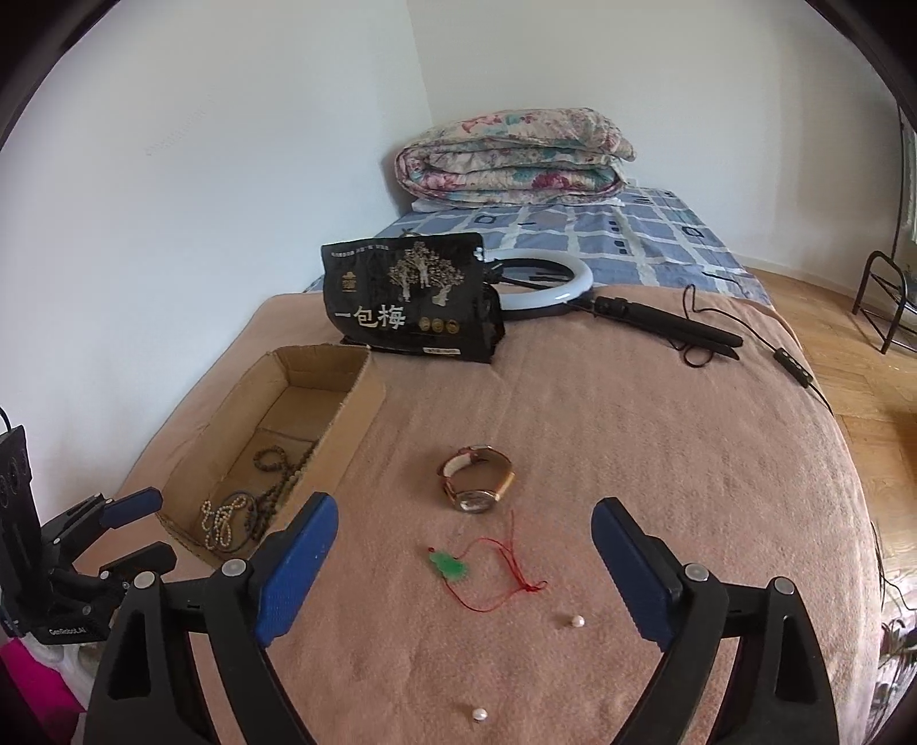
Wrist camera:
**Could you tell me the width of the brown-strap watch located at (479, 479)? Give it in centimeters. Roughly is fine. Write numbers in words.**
six centimetres

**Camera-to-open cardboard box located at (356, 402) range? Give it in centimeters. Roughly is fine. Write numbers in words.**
thirty-three centimetres

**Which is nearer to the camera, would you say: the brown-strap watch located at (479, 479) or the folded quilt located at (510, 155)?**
the brown-strap watch

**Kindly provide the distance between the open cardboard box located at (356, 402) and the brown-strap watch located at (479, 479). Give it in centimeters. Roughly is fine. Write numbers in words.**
fourteen centimetres

